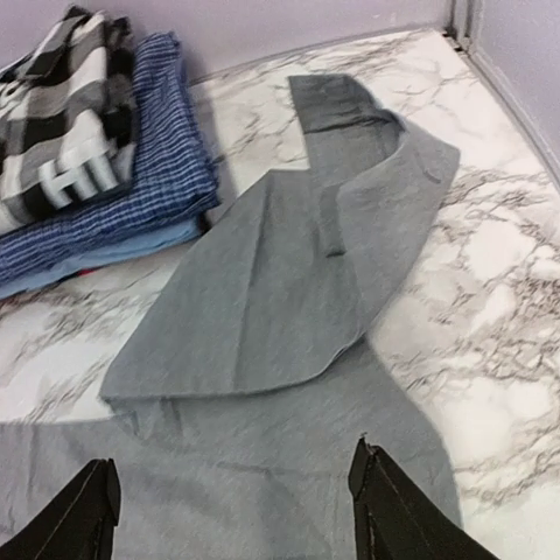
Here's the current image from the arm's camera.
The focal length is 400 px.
Input: How far into the scene is the grey cloth at pixel (245,390), counting from the camera (cm)? Round it.
Output: ~23 cm
